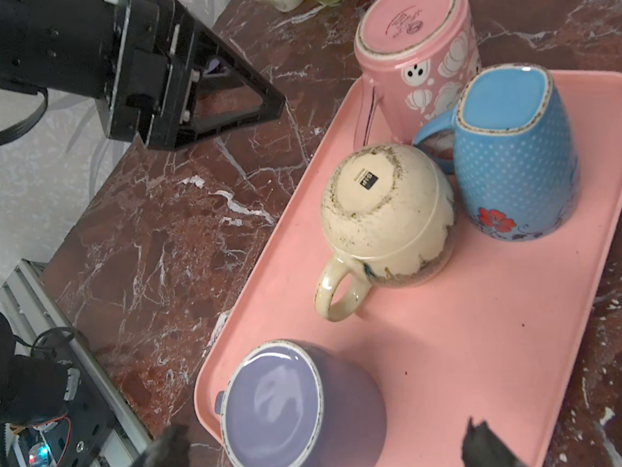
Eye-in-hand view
Is it false that the blue mug at (514,167) sits left of the photo's centre?
Yes

Pushing the purple mug at (302,408) over toward the blue mug at (514,167): left or right, camera view?
Right

